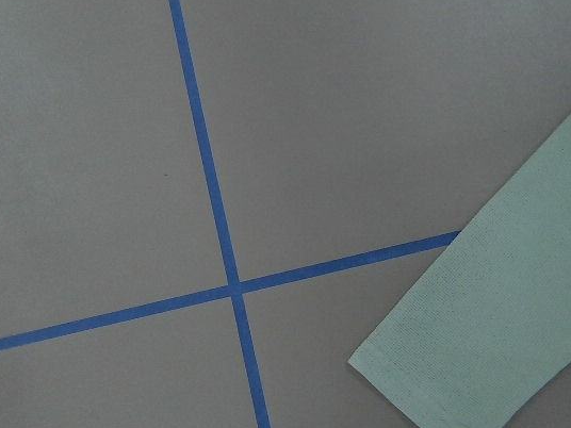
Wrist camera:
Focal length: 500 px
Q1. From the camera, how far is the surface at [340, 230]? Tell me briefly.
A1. Somewhere near 42.3 centimetres.

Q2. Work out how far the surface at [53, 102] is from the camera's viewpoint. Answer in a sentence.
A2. Its depth is about 45.9 centimetres.

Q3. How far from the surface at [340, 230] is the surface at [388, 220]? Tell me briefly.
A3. Straight line: 4.1 centimetres.

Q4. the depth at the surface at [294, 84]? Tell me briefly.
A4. Approximately 44.9 centimetres.

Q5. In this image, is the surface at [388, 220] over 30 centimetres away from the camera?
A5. Yes

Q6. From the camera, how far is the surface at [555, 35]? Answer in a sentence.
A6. That's 44.4 centimetres.

